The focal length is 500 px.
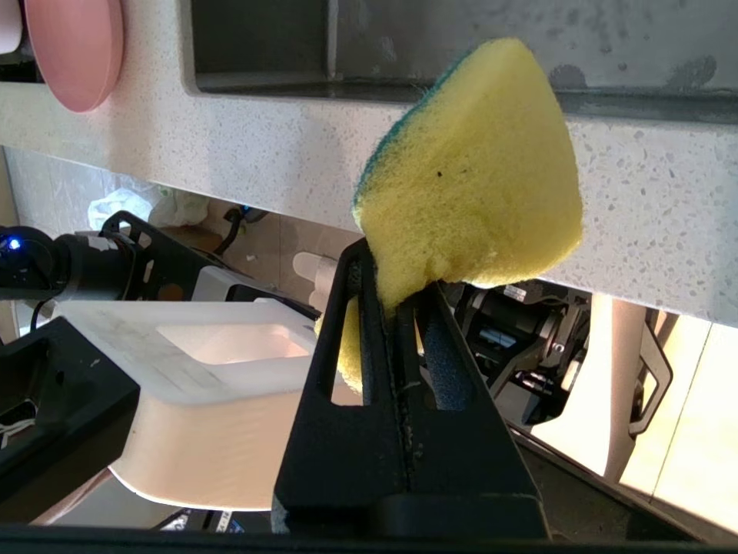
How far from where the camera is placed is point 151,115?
54.1 centimetres

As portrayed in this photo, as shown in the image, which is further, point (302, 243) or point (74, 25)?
point (302, 243)

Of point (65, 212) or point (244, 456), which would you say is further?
point (65, 212)

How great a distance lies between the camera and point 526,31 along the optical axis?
503mm

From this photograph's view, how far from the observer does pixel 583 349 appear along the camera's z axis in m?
1.101

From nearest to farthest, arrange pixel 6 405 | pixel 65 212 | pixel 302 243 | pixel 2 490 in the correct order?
pixel 2 490
pixel 6 405
pixel 302 243
pixel 65 212

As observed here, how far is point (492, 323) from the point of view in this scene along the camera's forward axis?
113.2cm

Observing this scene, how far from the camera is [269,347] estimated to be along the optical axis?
44.0 centimetres

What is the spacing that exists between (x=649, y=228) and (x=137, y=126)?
53.1 centimetres

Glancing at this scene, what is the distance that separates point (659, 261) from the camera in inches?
11.44

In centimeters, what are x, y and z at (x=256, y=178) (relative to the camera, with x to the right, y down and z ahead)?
(-10.8, -9.4, 46.7)

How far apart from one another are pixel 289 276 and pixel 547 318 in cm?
101.3

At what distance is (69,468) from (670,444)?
1.331 meters

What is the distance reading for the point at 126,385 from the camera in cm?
25.7

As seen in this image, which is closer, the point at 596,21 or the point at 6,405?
the point at 6,405

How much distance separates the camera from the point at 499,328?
1.124m

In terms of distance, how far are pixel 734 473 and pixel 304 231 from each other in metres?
1.336

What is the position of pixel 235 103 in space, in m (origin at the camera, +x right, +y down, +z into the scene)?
(-0.126, -0.163, 0.459)

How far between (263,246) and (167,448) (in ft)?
5.366

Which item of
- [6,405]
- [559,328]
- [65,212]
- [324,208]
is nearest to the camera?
[6,405]

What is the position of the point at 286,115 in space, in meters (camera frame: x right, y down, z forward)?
(-0.072, -0.140, 0.426)

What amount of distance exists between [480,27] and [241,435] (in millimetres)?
466

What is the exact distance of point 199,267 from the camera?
1.903 feet
